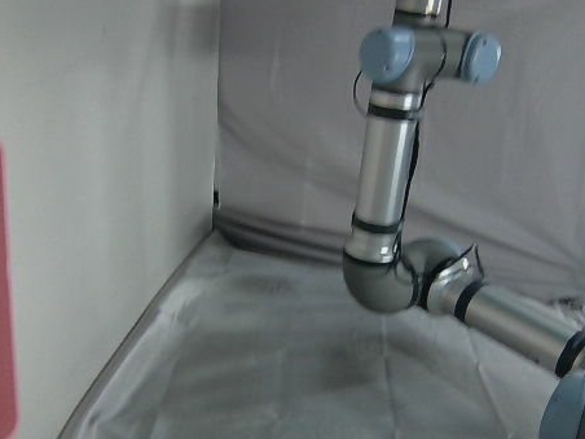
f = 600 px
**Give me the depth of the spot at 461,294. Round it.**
About 98 centimetres.

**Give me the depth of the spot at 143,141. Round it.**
About 97 centimetres.

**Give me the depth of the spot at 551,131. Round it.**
About 132 centimetres.

